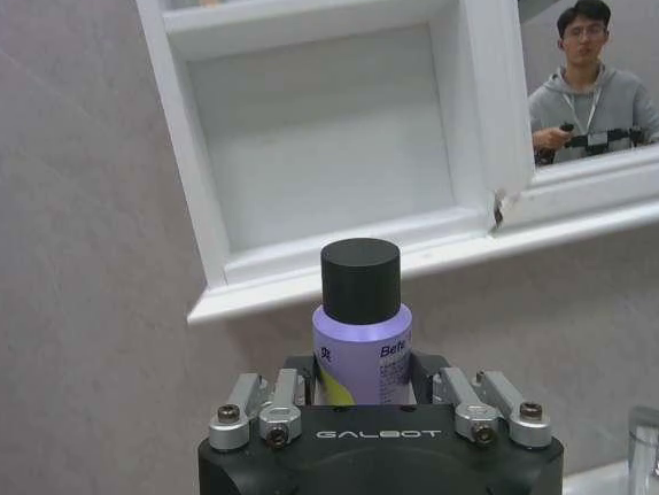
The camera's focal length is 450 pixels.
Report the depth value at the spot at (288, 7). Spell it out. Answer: Sixteen inches.
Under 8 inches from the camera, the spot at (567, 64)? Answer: No.
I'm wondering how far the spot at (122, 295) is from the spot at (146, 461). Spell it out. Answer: Eight inches.
